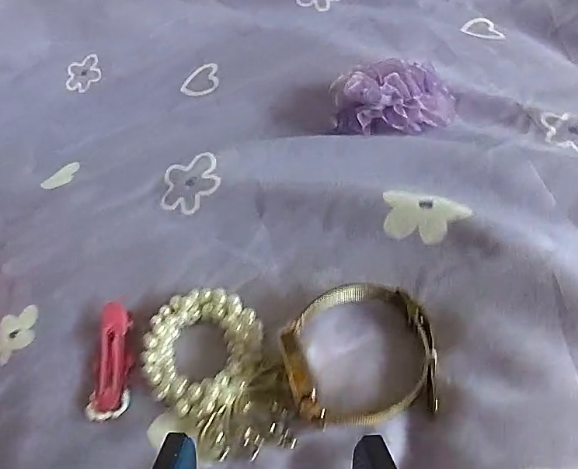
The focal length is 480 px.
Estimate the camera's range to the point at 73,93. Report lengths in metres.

0.445 m

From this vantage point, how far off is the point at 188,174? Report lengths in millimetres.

297 mm

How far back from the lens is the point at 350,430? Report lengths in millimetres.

164 mm

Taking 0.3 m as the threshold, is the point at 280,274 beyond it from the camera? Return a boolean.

False

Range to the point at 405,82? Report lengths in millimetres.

274 mm

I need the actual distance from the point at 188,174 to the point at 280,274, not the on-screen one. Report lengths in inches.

4.3 in

